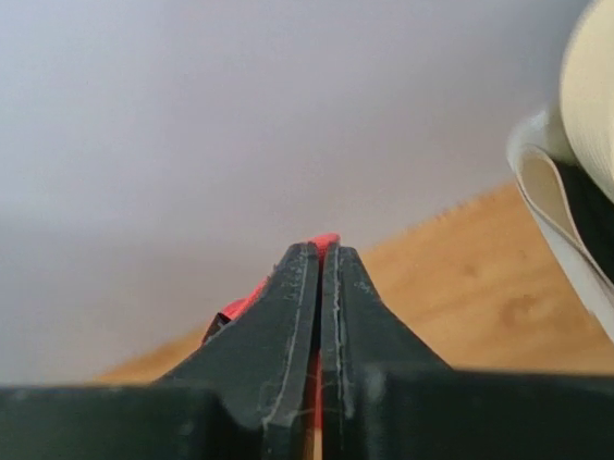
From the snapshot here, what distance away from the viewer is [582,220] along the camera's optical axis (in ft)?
1.833

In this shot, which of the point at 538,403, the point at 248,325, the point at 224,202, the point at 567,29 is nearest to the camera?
the point at 538,403

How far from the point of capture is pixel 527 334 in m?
0.665

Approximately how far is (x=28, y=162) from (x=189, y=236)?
19.2 centimetres

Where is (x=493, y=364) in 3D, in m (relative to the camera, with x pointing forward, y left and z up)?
(0.670, -0.177, -0.127)

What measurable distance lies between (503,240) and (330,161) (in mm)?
199

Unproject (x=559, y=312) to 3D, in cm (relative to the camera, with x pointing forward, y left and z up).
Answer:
(65.8, -23.6, -7.6)

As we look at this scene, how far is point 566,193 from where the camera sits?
55.4 centimetres

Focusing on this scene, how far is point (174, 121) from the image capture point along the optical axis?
65.4 centimetres

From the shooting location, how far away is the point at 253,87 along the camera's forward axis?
0.631m

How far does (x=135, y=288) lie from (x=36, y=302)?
4.89 inches

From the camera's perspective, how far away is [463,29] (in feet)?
1.964

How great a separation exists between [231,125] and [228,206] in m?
0.119

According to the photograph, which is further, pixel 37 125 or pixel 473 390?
pixel 37 125

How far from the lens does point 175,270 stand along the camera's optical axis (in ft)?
2.756

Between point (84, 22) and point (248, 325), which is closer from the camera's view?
point (248, 325)

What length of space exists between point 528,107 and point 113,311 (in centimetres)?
55.9

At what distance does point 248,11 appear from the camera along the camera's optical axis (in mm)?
568

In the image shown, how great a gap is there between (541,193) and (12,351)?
0.728 metres

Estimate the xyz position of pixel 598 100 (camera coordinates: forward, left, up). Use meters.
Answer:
(0.509, -0.215, 0.096)

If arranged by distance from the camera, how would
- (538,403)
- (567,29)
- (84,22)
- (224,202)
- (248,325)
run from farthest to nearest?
(224,202)
(567,29)
(84,22)
(248,325)
(538,403)

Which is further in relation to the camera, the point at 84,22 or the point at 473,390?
the point at 84,22

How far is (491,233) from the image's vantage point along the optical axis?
2.436ft
